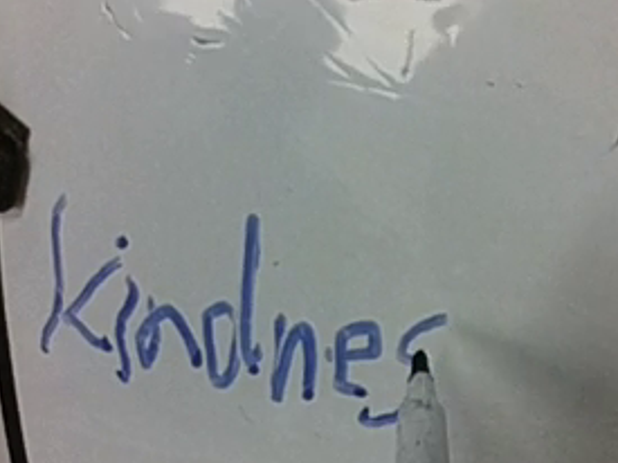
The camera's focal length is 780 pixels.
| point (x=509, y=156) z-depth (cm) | 13.5 |
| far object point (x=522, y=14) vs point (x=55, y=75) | point (x=55, y=75) |
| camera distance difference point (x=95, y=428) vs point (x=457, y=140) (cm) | 4.9 |
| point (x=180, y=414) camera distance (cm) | 17.6 |
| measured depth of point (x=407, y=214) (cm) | 14.4 |
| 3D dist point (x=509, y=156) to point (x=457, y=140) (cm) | 1.0 |
